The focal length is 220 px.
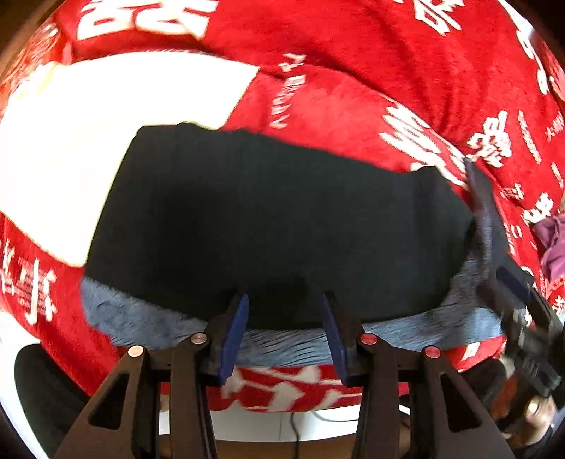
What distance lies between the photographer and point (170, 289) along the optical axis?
12.2 cm

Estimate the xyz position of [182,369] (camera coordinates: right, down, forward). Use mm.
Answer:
(-33, 42, 57)

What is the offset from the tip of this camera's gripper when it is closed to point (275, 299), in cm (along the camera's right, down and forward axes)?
(-0.5, 0.4, 0.8)

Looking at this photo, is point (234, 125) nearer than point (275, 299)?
No

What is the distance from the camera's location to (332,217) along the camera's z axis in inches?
6.61

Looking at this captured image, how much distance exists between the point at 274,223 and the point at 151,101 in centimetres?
21.0

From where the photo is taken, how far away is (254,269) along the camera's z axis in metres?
0.14

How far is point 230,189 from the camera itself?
0.497 feet

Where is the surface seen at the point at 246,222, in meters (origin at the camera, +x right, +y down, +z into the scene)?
(-0.025, -0.012, 0.148)

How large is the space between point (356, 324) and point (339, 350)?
16 millimetres

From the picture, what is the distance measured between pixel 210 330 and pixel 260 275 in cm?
6.4

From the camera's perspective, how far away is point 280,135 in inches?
9.41

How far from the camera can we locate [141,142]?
0.481 ft

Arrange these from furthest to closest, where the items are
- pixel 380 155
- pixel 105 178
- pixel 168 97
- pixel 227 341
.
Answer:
pixel 380 155, pixel 168 97, pixel 105 178, pixel 227 341

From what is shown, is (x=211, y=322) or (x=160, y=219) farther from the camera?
(x=160, y=219)

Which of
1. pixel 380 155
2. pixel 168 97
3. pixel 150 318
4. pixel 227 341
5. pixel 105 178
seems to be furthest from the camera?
pixel 380 155

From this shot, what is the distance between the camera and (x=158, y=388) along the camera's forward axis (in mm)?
59

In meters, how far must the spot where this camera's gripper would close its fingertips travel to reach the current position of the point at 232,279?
0.04

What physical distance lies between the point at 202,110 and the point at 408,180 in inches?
9.54

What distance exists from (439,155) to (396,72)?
0.19 meters

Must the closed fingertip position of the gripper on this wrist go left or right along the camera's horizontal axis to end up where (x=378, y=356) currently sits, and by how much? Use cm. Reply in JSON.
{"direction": "right", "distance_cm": 3.3}

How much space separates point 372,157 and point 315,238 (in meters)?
0.15

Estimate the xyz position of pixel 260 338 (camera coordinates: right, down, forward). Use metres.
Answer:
(-0.015, 0.062, 0.129)

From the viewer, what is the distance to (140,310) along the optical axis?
0.11 meters

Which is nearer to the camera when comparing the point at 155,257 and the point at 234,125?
the point at 155,257

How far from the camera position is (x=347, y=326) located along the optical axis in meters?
0.08

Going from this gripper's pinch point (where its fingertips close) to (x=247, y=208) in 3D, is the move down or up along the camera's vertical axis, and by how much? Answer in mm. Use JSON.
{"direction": "up", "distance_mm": 57}
